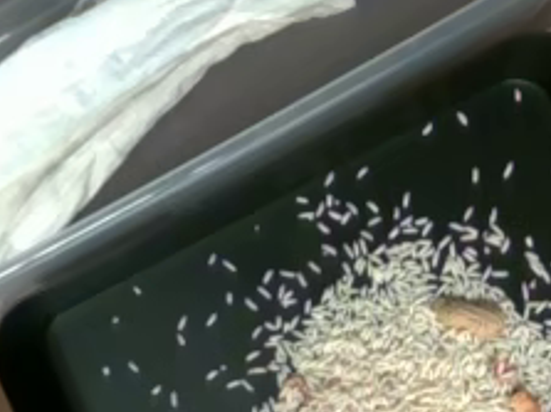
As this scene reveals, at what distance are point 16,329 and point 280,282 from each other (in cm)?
12.0

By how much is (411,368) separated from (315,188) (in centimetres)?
8.6

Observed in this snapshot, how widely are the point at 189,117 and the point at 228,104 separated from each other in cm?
1.9

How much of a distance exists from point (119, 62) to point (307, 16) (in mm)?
85

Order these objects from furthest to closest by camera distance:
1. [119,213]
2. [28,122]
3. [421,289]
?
[421,289] → [28,122] → [119,213]

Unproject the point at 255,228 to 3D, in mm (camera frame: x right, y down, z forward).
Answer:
(-10, 10, 363)

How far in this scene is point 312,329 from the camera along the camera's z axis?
358mm

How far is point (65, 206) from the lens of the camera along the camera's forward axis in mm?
345

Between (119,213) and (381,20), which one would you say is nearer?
(119,213)

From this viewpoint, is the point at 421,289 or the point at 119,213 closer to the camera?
the point at 119,213

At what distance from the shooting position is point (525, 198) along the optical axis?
35.6 cm

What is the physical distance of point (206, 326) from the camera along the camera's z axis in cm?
36.2

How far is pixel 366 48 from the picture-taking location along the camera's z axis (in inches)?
14.15

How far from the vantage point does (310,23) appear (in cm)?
36.0

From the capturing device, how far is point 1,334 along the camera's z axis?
34.2cm

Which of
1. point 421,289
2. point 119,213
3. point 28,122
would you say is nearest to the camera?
point 119,213

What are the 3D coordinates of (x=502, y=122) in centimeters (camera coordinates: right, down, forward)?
(9.3, -3.6, 35.9)

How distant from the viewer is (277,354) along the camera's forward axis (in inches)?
14.13

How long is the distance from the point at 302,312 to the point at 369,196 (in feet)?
0.191

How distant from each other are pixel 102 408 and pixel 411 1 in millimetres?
228

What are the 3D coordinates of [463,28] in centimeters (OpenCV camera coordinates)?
(6.0, -5.8, 27.5)

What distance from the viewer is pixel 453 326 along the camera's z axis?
13.92 inches
